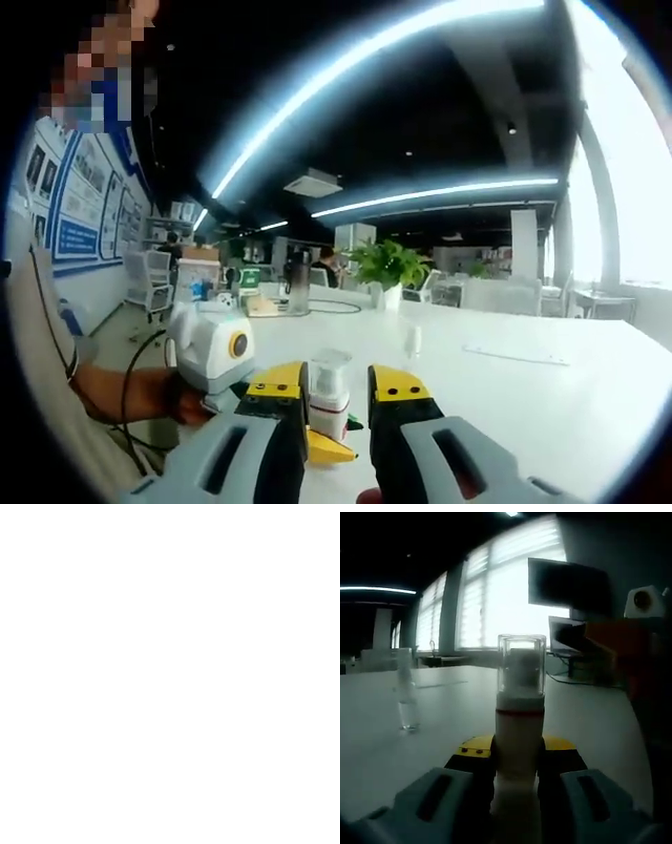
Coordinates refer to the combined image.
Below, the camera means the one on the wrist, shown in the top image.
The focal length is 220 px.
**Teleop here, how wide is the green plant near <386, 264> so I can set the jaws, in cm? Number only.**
20.7

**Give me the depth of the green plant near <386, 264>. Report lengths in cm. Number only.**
91.8

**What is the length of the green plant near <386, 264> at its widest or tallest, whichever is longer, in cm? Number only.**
30.6

